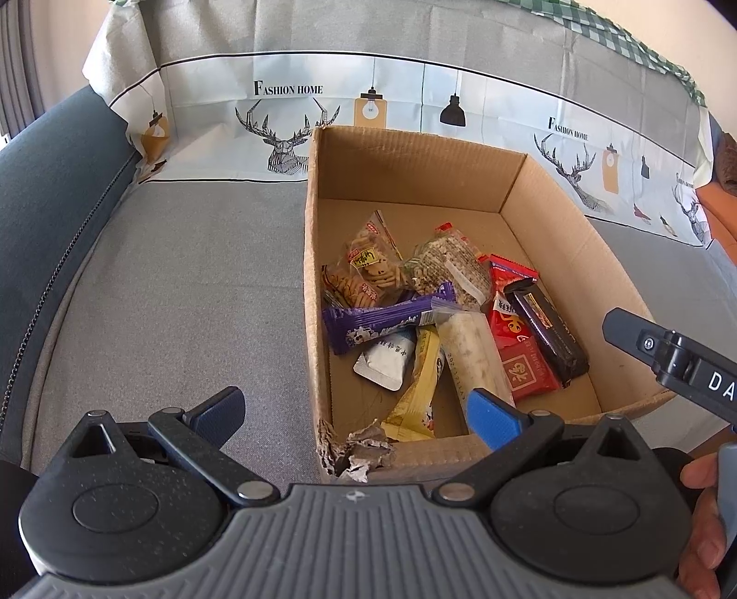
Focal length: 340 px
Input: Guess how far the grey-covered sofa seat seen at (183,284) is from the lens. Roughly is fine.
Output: 0.33 m
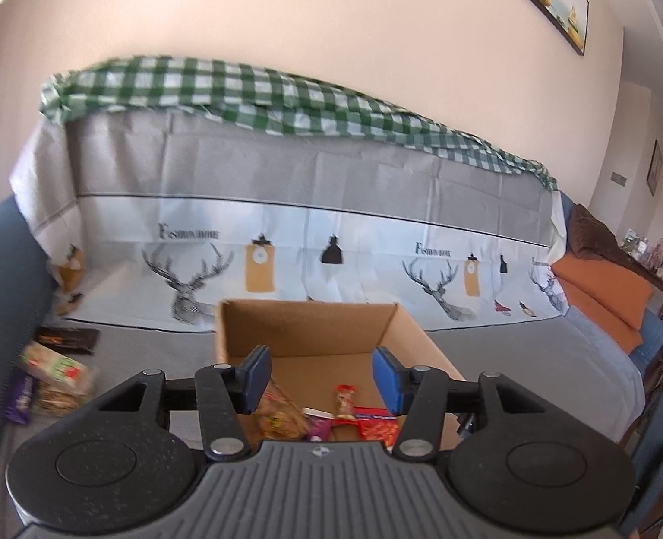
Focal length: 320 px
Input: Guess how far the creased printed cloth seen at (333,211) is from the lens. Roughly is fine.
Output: 0.71 m
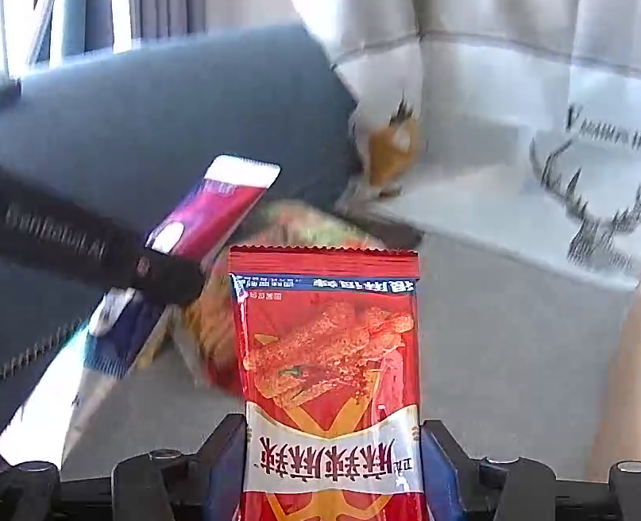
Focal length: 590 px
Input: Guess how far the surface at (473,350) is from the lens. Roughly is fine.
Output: 0.39 m
